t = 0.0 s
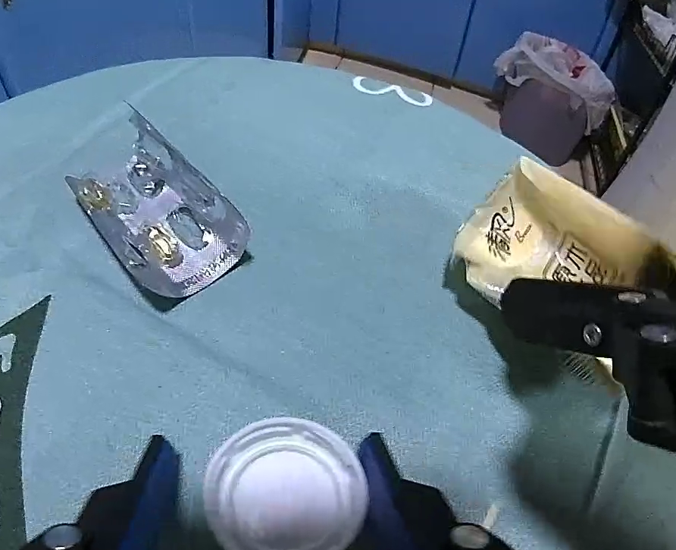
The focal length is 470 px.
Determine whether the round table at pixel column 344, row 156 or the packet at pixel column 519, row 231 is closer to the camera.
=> the packet
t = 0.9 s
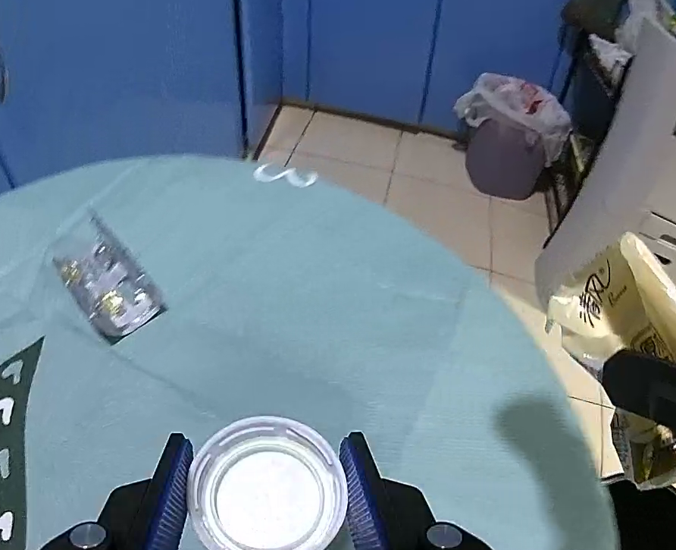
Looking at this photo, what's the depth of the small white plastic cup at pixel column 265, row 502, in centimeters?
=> 10.7 cm
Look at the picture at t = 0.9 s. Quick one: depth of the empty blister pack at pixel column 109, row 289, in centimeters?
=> 23.5 cm
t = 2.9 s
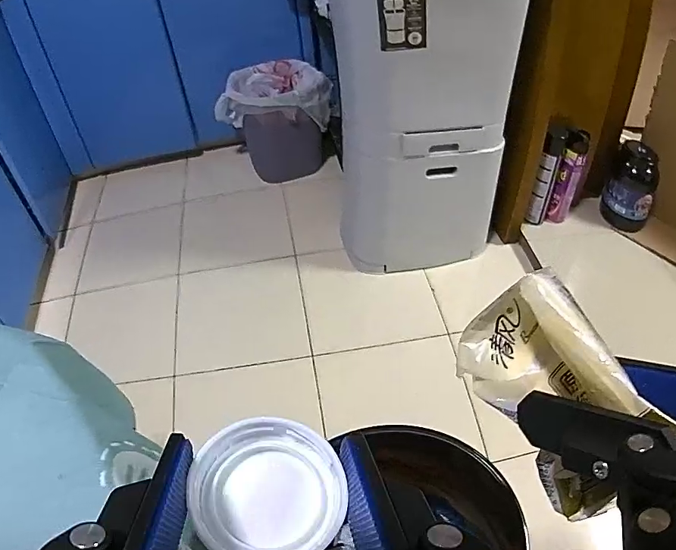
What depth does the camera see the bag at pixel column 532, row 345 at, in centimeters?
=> 13.8 cm
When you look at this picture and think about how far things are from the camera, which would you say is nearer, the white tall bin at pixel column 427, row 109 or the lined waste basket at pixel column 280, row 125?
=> the white tall bin
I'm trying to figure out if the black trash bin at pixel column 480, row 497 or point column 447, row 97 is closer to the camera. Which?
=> the black trash bin at pixel column 480, row 497
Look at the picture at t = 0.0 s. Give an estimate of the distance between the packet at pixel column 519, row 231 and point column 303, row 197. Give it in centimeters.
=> 8.0 cm
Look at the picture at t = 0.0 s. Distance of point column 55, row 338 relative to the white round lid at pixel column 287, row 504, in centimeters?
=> 9.1 cm
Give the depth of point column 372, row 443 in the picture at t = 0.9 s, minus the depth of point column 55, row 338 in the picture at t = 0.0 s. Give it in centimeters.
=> 6.5 cm
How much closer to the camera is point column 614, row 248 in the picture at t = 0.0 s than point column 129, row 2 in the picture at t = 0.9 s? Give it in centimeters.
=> 44.4 cm
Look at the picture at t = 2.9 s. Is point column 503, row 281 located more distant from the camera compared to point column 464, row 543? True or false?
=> true
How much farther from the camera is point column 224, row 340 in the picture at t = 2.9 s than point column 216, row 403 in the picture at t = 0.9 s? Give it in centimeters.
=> 78.3 cm
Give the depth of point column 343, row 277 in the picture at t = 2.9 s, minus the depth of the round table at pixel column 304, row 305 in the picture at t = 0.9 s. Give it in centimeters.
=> 85.8 cm
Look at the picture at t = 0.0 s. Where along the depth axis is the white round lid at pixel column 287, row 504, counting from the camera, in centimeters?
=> 10.6 cm
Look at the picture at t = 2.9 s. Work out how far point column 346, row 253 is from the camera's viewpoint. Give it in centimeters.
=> 115.6 cm
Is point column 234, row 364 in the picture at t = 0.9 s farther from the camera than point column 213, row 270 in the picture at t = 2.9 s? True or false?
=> false
